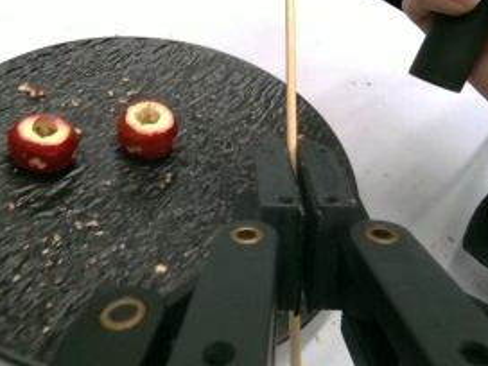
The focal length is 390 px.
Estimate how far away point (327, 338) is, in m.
0.17
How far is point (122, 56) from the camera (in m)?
0.25
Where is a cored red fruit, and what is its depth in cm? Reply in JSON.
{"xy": [43, 137], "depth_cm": 17.7}
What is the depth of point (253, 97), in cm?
25.6
